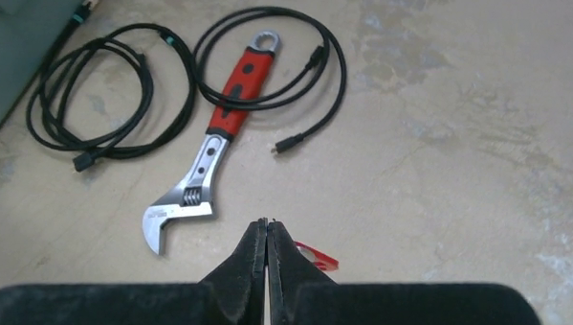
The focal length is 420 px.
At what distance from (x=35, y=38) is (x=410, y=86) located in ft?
1.398

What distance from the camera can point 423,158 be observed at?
374mm

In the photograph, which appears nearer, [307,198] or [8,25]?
[307,198]

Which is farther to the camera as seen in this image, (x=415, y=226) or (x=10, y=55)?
(x=10, y=55)

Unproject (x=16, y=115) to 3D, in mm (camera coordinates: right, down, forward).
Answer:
(-319, -55, 475)

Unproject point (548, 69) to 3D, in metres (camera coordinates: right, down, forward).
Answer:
(0.243, -0.086, 0.387)

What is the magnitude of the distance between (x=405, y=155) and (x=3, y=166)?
1.408ft

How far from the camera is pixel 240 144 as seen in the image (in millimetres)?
410

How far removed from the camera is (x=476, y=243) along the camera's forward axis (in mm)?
339

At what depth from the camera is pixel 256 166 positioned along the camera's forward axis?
0.397 metres

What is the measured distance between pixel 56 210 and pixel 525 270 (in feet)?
1.407

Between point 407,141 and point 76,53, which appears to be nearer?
point 407,141

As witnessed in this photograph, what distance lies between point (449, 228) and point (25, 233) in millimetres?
404

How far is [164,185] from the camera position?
40.6 centimetres

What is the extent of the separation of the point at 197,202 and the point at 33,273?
179 millimetres

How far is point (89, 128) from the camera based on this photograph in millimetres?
449

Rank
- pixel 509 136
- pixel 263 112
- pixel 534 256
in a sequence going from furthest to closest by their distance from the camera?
pixel 263 112, pixel 509 136, pixel 534 256

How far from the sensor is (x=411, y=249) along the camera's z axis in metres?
0.345

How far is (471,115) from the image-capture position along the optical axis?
1.253 ft

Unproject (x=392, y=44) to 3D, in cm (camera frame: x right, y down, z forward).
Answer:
(10.9, -12.1, 42.6)

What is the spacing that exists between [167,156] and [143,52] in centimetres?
14.5

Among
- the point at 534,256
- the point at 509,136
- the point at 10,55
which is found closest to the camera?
the point at 534,256

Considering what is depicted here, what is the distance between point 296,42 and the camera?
448 mm
